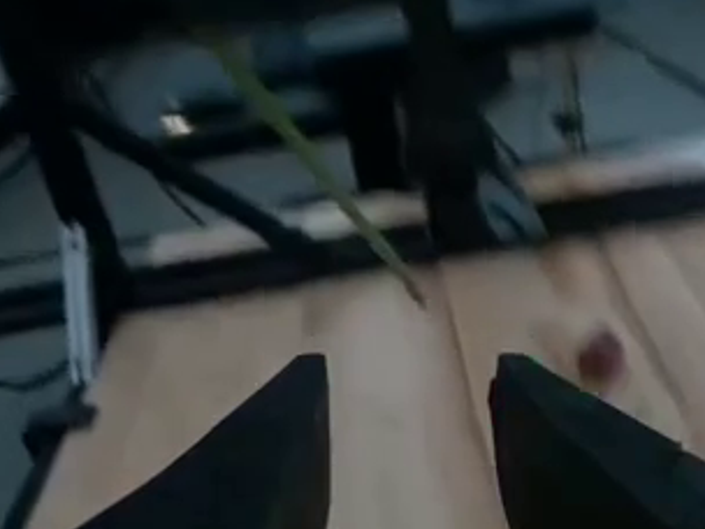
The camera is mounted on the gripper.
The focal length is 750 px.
A string stretched from point [200, 121] to point [70, 390] would measure 531 mm.
A string stretched from point [346, 518] to point [548, 402] would measure 433 mm.
A string stretched from point [624, 91] to point [304, 54] would measure 2543 mm.
Along the camera's viewing axis, point [346, 518] is 493 mm out.
